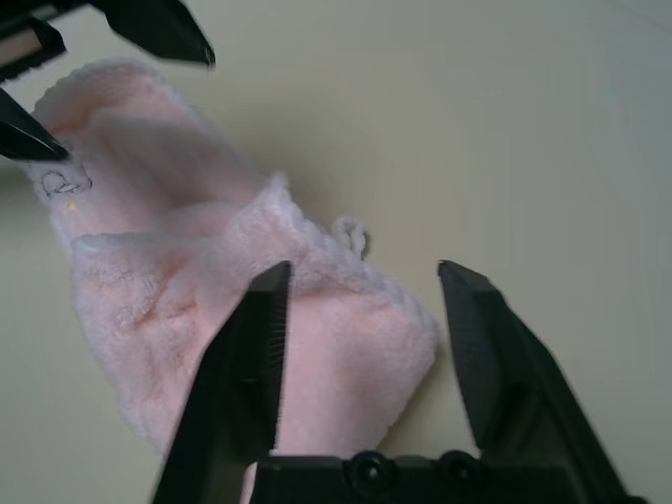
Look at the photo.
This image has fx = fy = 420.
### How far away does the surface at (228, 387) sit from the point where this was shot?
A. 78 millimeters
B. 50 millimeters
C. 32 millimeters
A. 78 millimeters

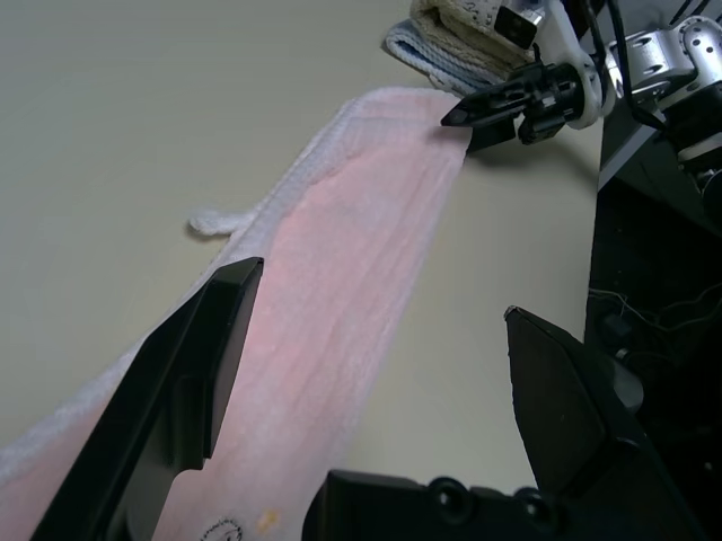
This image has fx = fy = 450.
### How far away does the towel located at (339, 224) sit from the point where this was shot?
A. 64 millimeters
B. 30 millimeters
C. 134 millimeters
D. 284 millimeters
D. 284 millimeters

